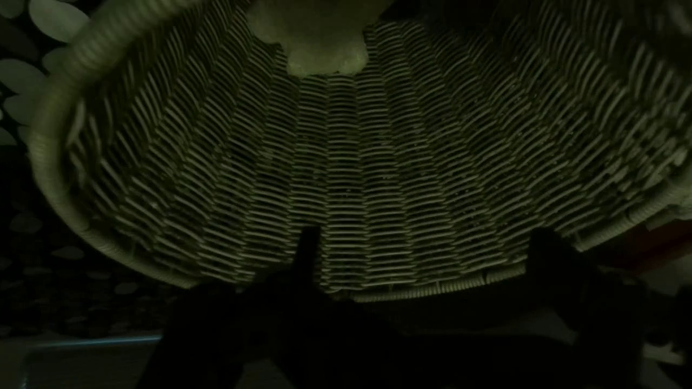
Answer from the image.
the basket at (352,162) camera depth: 33.7 centimeters.
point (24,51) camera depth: 35.0 centimeters.
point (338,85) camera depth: 36.4 centimeters.
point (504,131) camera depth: 28.7 centimeters.
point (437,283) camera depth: 28.6 centimeters.
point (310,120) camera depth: 34.5 centimeters.
